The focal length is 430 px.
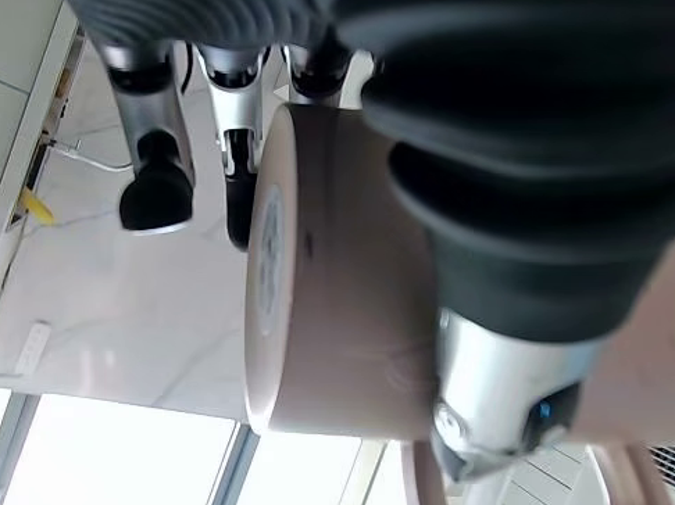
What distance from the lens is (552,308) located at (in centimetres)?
6.3

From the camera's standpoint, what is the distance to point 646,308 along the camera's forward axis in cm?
9.6

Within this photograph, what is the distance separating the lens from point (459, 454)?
0.279 ft

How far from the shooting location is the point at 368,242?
0.084 meters

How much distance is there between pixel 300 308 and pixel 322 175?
2.7 centimetres

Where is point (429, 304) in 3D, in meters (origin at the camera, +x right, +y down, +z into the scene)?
(0.018, 0.010, 0.085)

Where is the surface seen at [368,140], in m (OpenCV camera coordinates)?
(0.006, -0.023, 0.090)

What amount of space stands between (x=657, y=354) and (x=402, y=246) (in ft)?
0.206

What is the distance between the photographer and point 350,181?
8.6cm

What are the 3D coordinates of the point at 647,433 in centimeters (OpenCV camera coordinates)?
(7.2, 4.2, 10.5)

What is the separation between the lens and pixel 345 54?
117mm

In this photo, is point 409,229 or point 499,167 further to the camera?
point 409,229

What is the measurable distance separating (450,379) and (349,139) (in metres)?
0.051

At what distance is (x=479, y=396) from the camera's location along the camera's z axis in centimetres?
7.7

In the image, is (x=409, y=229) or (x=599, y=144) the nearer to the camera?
(x=599, y=144)

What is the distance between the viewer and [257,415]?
0.100 metres

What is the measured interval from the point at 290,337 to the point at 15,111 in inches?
54.63

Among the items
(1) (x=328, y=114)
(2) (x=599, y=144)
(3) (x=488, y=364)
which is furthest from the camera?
(1) (x=328, y=114)

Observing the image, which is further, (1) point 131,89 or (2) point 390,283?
(1) point 131,89

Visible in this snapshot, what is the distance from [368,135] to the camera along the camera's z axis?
0.297ft

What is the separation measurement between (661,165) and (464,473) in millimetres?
65

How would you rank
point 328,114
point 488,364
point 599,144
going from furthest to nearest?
1. point 328,114
2. point 488,364
3. point 599,144
